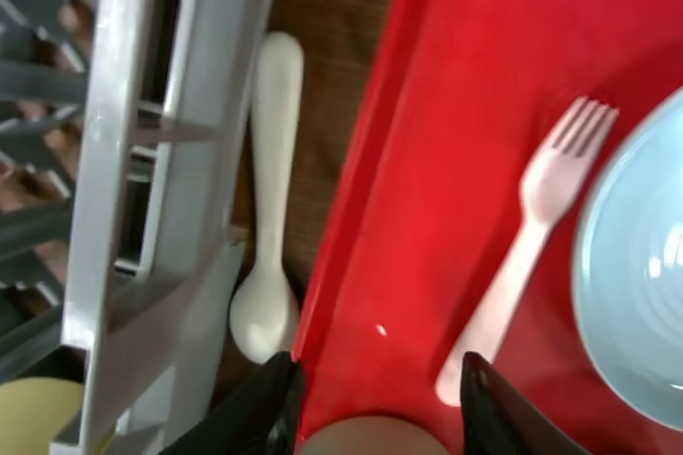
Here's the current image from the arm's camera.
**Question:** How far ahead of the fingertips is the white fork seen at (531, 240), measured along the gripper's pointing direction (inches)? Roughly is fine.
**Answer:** 4 inches more.

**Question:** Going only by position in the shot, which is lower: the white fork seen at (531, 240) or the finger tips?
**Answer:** The finger tips are lower in the shot.

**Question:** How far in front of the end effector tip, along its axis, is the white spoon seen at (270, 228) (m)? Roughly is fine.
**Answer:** The white spoon seen at (270, 228): 0.10 meters.

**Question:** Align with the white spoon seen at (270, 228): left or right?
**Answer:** That's left.

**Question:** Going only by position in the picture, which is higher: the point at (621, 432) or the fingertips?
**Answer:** In the picture, the fingertips appear higher than the point at (621, 432).

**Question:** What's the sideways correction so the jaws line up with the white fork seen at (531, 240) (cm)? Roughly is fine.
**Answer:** 7 centimeters right, approximately.

